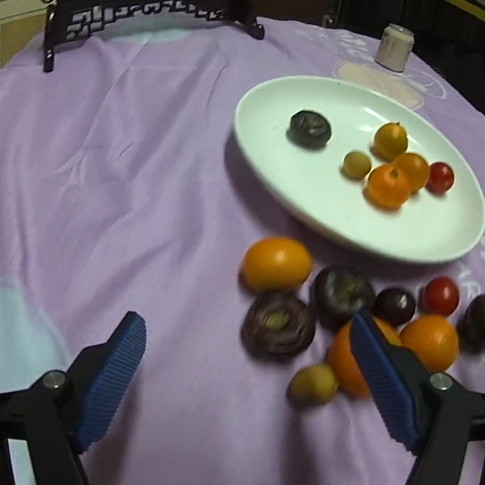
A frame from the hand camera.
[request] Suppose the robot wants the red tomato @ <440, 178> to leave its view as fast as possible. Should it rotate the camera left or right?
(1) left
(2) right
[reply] (1)
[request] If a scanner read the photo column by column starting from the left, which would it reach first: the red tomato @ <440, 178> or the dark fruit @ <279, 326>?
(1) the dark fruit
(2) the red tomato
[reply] (1)
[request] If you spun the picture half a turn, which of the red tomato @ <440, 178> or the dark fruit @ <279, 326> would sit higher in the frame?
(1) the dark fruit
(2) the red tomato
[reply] (1)
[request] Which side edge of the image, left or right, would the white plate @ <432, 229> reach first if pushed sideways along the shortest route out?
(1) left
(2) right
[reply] (2)
